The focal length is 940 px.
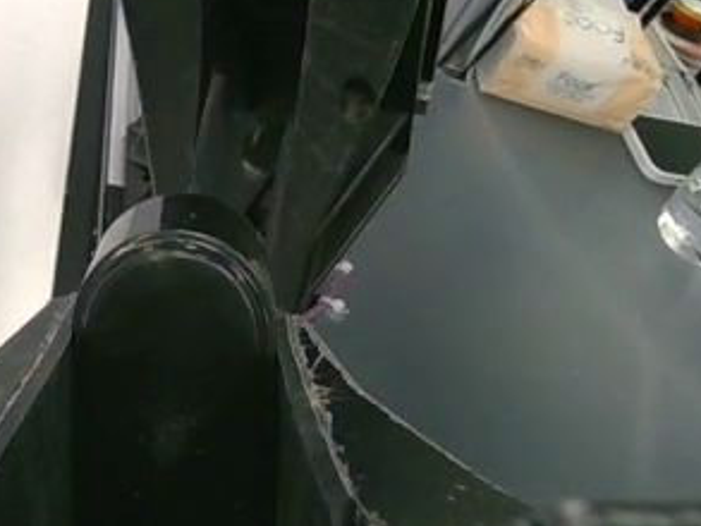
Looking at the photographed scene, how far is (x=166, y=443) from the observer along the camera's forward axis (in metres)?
0.090

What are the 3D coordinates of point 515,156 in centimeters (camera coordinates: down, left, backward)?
(-8.7, -13.1, -78.6)

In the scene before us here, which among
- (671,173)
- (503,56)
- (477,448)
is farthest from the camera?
(671,173)

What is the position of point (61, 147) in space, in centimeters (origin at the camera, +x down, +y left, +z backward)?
(-7.4, 18.5, -58.3)

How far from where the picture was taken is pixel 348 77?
19.6cm

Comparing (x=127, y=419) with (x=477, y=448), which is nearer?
(x=127, y=419)

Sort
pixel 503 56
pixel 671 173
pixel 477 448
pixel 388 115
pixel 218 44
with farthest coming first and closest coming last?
pixel 671 173, pixel 503 56, pixel 477 448, pixel 388 115, pixel 218 44

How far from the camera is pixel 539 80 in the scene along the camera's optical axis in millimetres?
797

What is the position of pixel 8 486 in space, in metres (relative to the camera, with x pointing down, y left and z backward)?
(0.019, 0.029, -0.077)

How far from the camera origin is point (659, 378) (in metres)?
0.698

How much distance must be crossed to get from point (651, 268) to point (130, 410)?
71.9cm

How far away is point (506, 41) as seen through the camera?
785 mm

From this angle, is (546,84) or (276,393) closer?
(276,393)

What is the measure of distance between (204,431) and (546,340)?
598 millimetres

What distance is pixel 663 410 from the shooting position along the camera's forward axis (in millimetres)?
682

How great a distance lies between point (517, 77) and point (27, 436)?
74.4 centimetres

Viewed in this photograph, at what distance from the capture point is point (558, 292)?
0.707 m

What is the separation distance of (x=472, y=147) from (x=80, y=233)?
0.346m

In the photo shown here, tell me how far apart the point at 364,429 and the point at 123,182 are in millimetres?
520

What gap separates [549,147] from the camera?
2.665 feet

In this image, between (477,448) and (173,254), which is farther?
(477,448)

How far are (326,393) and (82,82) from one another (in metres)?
0.564

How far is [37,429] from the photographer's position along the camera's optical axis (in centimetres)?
9.2
